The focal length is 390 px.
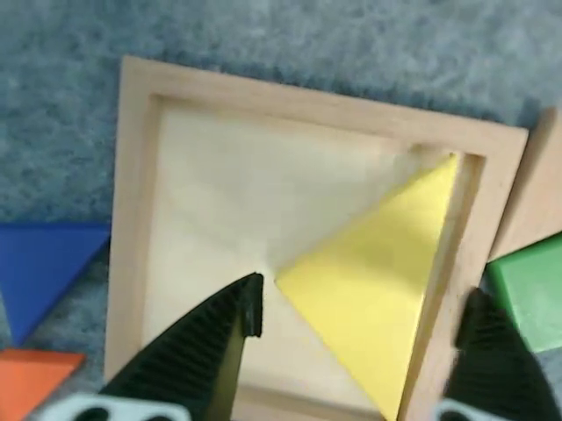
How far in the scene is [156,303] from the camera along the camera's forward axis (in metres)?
0.146

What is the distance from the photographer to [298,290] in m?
0.134

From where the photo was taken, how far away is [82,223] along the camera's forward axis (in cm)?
14.4

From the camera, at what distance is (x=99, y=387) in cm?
16.2

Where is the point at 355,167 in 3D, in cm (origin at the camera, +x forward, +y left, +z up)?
(12.7, -2.1, 1.4)

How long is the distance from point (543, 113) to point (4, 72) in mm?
174

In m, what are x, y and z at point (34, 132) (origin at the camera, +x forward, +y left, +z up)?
(0.138, 0.089, 0.027)

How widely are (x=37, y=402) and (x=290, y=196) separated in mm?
130

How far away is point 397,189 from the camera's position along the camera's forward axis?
0.415 ft

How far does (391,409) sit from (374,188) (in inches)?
3.17

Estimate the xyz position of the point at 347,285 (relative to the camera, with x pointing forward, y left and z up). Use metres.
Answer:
(0.131, -0.019, -0.025)

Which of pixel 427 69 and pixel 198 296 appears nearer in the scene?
pixel 427 69

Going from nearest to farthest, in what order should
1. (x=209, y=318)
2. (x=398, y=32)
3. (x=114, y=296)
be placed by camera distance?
(x=209, y=318) → (x=398, y=32) → (x=114, y=296)

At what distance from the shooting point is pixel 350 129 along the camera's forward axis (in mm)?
118

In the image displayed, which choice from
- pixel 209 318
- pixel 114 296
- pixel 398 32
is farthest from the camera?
pixel 114 296

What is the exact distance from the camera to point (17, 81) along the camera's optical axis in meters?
0.134

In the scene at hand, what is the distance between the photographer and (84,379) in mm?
161

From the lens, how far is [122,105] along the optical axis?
125mm

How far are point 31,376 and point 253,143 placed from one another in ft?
0.411

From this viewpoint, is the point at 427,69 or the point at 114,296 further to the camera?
the point at 114,296

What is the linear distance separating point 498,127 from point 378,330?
0.242 ft

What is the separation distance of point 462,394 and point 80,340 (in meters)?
0.141

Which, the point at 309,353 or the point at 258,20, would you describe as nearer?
the point at 258,20
